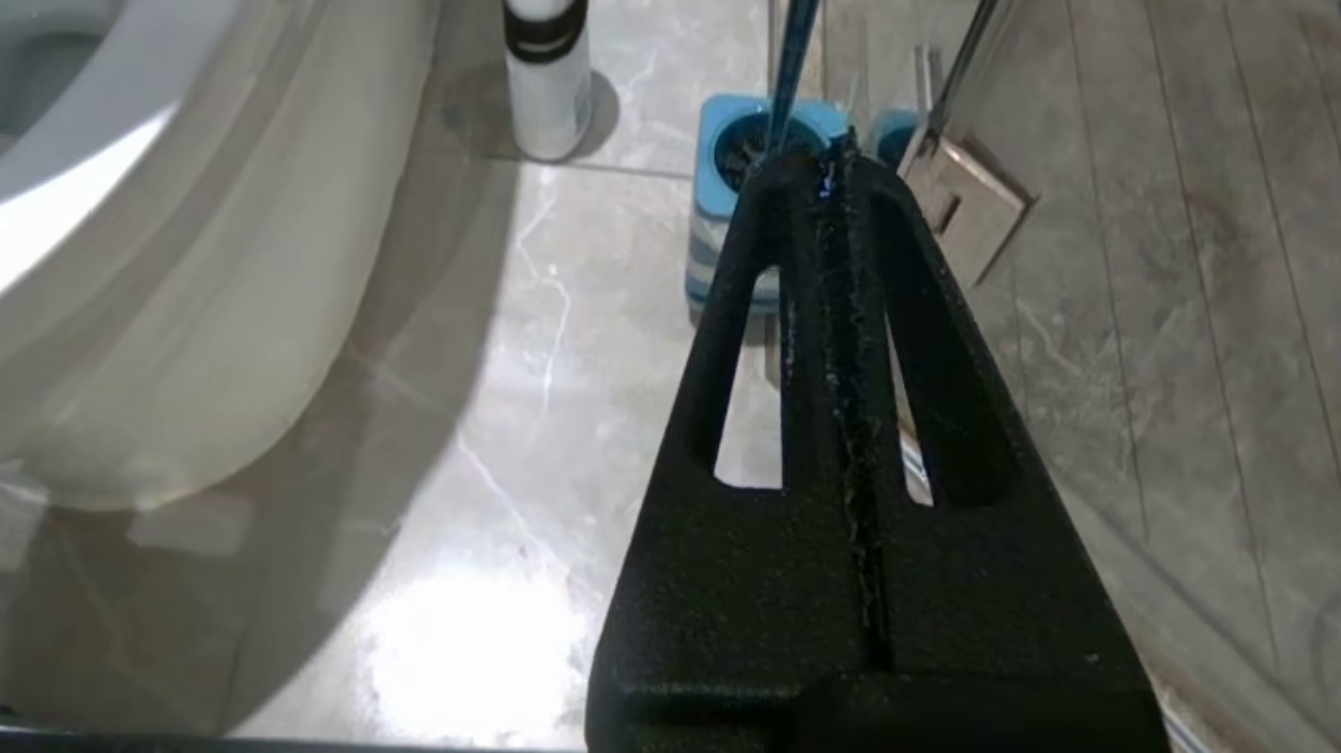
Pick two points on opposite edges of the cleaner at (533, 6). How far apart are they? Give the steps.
Real size ≈ 6.2 cm
Opposite edges: (503, 7), (586, 5)
Size in pixels = √((586 − 503)² + (7 − 5)²) = 83 px
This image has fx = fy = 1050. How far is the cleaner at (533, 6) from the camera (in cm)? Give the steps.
Depth = focal length × real size ÷ size in pixels = 1050 × 6.2 ÷ 83 = 78.4 cm
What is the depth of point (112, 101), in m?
0.407
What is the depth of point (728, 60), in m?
0.959
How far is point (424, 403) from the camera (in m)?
0.764
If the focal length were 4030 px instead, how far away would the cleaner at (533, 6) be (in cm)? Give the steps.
Depth = focal length × real size ÷ size in pixels = 4030 × 6.2 ÷ 83 = 301.0 cm
